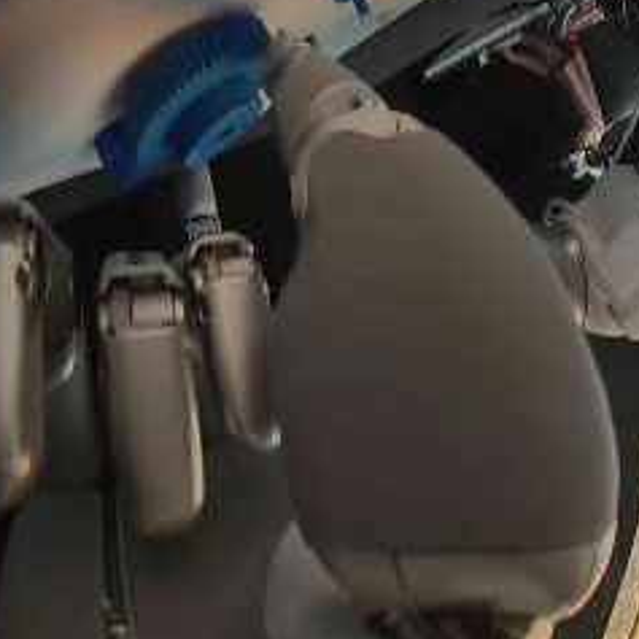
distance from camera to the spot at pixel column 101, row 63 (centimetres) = 7.9
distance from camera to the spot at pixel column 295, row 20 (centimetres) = 12.7
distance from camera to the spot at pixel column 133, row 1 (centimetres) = 6.4
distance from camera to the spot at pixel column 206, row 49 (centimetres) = 9.2
